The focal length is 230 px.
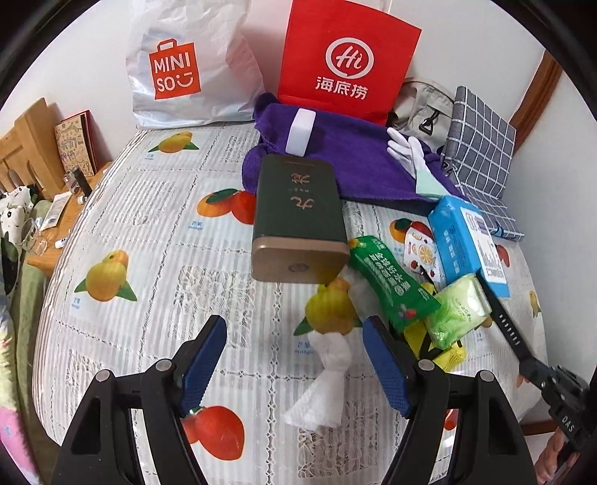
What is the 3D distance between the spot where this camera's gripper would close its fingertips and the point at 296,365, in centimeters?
7.9

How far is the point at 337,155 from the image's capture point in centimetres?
34.3

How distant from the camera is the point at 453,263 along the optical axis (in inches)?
9.76

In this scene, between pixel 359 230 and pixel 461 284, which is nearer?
pixel 461 284

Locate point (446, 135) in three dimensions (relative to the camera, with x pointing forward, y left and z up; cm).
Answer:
(36.3, -32.8, 26.8)

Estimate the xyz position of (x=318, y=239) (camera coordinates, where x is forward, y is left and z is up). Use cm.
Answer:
(17.9, -1.8, 1.5)

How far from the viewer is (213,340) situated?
0.096 metres

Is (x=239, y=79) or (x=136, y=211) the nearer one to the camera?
(x=136, y=211)

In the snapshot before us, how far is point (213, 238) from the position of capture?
9.23 inches

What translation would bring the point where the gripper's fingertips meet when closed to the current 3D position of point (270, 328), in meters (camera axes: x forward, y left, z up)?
(0.068, 0.021, -0.027)

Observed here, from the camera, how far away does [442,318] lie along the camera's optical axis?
18.8 centimetres

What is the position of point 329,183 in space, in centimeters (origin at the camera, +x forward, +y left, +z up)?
(21.5, -3.4, 7.4)

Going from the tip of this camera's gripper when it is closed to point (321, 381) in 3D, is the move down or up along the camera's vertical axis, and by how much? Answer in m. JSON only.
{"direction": "down", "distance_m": 0.072}

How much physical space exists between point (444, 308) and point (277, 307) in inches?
6.57

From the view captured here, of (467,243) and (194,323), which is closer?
(194,323)

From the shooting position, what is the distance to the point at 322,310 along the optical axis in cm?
21.6

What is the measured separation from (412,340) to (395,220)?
0.559 ft

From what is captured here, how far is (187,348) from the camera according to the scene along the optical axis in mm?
83

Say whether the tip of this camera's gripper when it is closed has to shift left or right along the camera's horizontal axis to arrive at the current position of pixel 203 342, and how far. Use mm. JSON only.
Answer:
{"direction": "left", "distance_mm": 39}

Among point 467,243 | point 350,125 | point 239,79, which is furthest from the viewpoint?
point 350,125

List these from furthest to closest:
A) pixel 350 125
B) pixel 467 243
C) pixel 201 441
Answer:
pixel 350 125 → pixel 467 243 → pixel 201 441

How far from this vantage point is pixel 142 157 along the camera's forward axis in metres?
0.280

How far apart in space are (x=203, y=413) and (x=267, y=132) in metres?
0.350

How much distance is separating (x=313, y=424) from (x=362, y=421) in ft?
0.155

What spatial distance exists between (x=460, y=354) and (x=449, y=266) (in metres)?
0.121

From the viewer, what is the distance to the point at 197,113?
30.1cm

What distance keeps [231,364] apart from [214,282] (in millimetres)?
79
